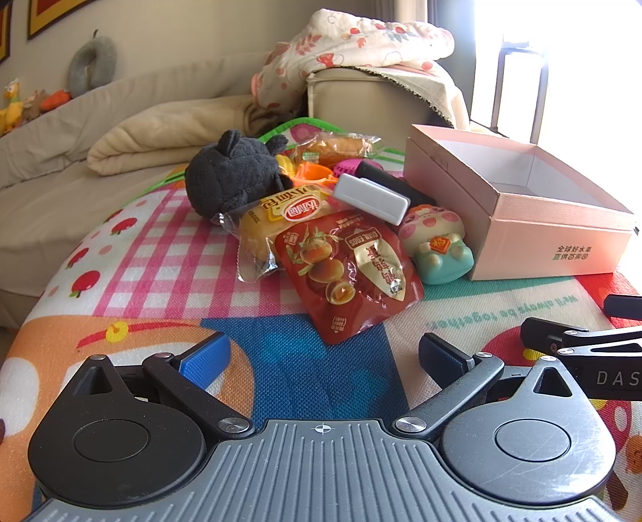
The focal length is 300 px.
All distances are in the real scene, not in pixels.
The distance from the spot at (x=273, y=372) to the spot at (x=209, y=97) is 1016 mm.
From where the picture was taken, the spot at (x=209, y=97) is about 857 mm away.
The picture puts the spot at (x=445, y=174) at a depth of 229 mm.
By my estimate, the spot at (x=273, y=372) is 142 mm from the camera.
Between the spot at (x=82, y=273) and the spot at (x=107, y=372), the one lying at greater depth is the spot at (x=82, y=273).
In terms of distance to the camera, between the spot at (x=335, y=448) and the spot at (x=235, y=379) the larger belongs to the spot at (x=235, y=379).
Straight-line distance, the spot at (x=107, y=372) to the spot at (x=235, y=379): 74 mm.
